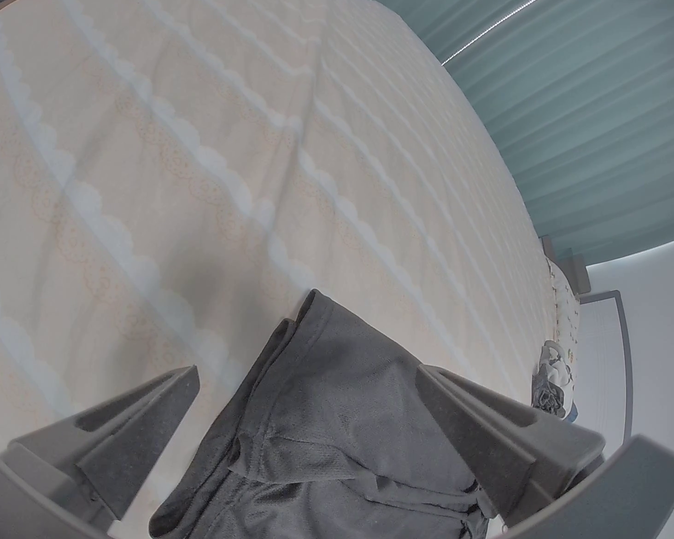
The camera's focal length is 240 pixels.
which is deeper point [401, 344] or point [347, 444]
That would be point [401, 344].
What's the depth of point [501, 292] in this frame? Measure in meters.
About 0.444 metres.
checking depth order, point [309, 215] or point [210, 414] nearer the camera?
I'd say point [210, 414].
What depth would a depth sensor at the camera report for point [381, 347]? Measure in meters.
Depth: 0.186 metres.
camera to point [135, 335] distance pls
Measure in meters.
Somewhere near 0.091 metres.
I want to know how far point [401, 344] is from point [347, 444]. Measure in meters.
That's roughly 0.100 metres.
How far is point [210, 414] from point [381, 347]? Measure in meters.
Best guess: 0.130 metres.
Calculate the distance from point [501, 292] to point [135, 335]. Measure in meters.
Close to 0.561 metres.
